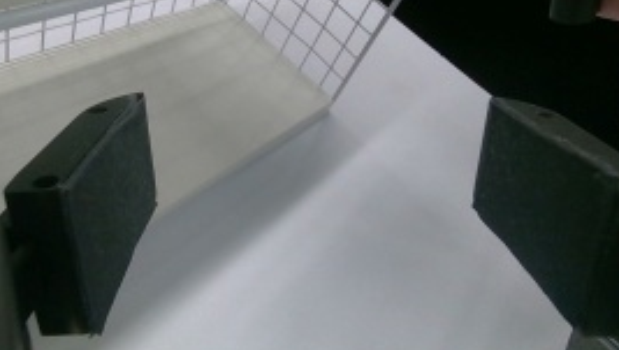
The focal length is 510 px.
distance from camera to the point at (365, 200)? In m, please.
~0.417 m

For the log: distance between the point at (365, 200) and the point at (596, 239)? In m, please.
~0.339 m

So how far away from us is the point at (179, 107) in this picture? In m, please.
~0.372 m

Range to the point at (504, 219)? In m, please.
~0.101 m

